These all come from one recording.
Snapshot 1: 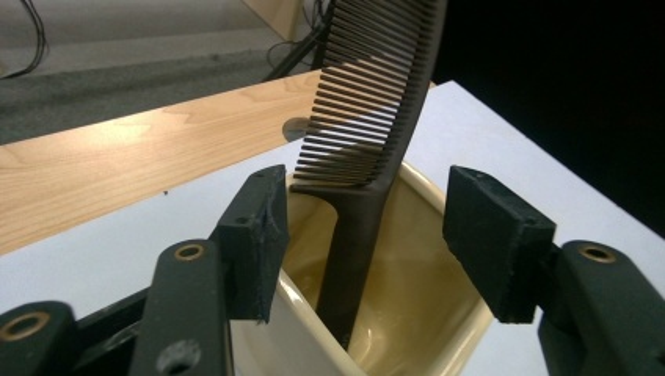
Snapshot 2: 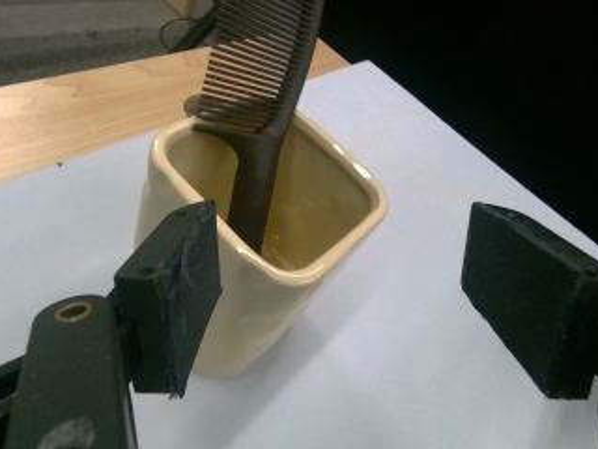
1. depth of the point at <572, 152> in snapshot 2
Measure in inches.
~34.8in.
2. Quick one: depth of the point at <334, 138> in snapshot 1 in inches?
~4.4in.
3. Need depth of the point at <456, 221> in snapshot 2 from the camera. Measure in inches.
~15.0in.
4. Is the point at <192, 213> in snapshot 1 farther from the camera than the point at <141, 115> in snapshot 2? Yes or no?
No.
